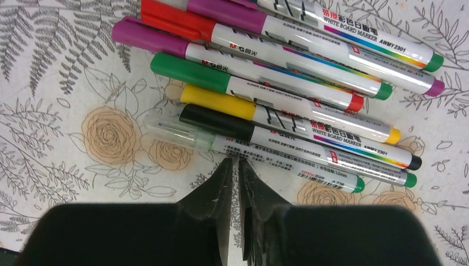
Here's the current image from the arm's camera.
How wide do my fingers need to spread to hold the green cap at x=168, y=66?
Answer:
1.1 cm
